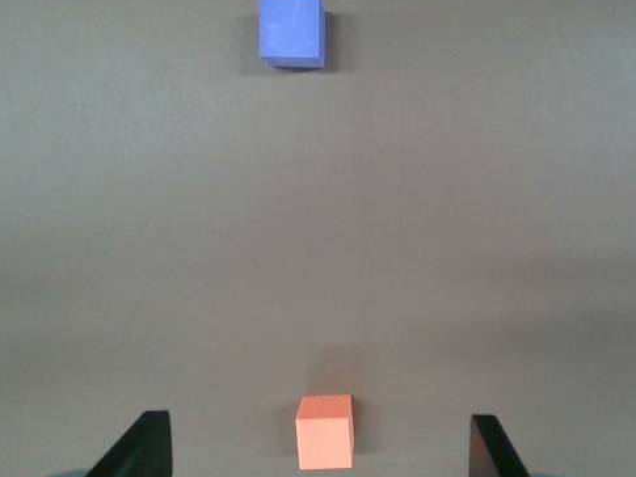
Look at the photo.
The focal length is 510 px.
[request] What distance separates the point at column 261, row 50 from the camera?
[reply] 0.504 m.
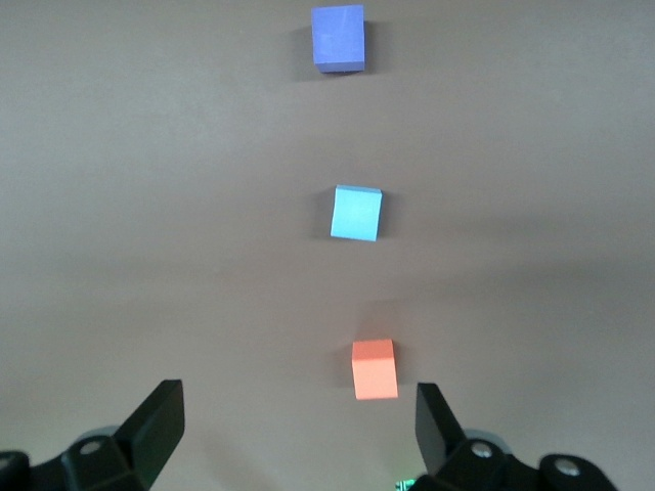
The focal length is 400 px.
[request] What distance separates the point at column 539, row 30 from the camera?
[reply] 0.487 m.
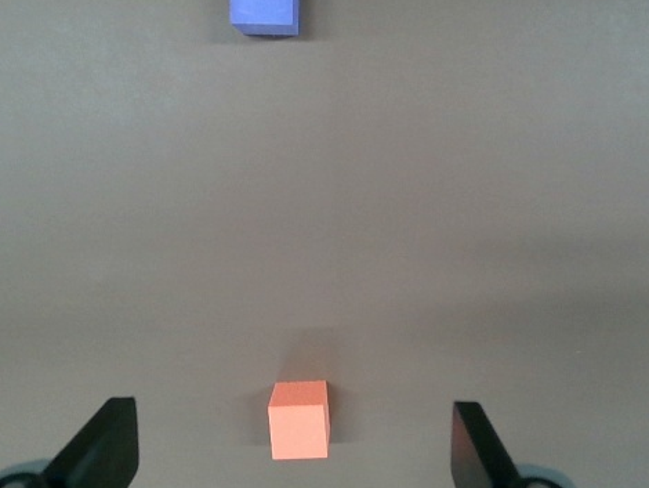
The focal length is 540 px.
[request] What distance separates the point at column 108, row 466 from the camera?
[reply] 0.135 m.
